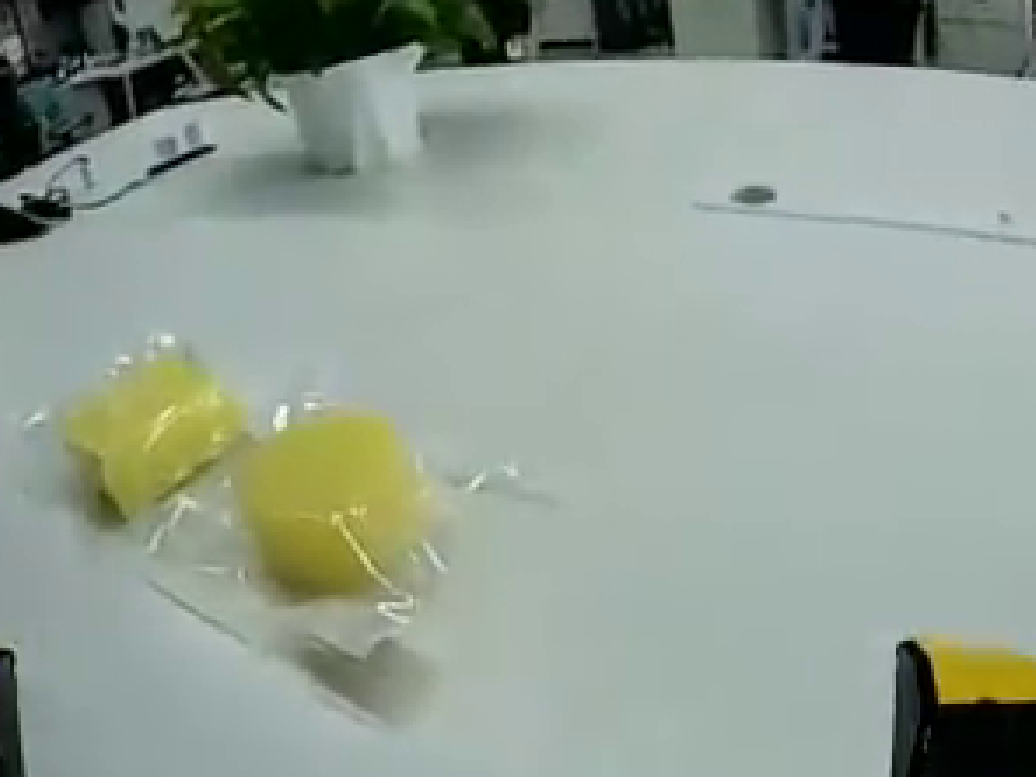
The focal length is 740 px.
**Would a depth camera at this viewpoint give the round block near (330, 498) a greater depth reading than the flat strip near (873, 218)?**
No

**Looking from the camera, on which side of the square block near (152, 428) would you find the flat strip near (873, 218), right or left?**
Right

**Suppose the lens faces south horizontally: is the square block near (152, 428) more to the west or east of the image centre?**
East

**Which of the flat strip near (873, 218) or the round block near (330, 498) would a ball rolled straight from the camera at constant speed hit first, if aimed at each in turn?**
The round block

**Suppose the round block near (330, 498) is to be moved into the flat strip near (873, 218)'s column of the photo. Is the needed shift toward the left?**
No

